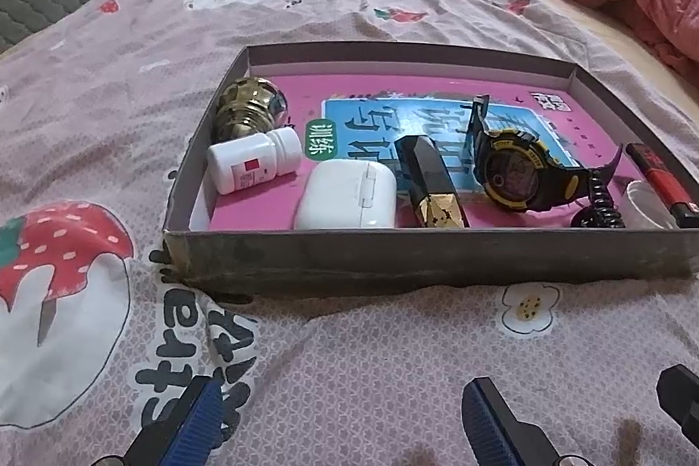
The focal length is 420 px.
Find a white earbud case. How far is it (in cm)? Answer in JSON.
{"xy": [347, 193], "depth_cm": 18.4}
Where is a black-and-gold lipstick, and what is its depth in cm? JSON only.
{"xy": [431, 186], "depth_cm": 18.6}
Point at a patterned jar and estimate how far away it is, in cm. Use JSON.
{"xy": [246, 109], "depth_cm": 21.4}
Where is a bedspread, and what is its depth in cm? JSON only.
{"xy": [353, 351], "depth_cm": 16.4}
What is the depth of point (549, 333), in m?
0.174
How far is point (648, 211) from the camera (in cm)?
20.0
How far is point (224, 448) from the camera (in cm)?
13.4
